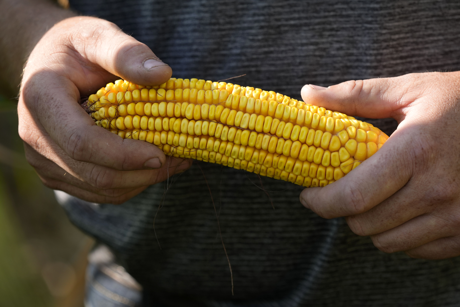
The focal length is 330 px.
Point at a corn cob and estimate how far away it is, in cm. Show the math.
Location: (238, 128)
Edge pixels: (86, 101), (376, 151)
Apparent size = √((376 − 86)² + (151 − 101)²) = 294 px
Actual size ≈ 18.0 cm
Distance from the camera = focal length × actual size ÷ apparent size = 330 × 18.0 ÷ 294 = 20.2 cm
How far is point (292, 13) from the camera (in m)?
0.245
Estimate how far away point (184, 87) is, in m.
0.206
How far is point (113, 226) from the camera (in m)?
0.295
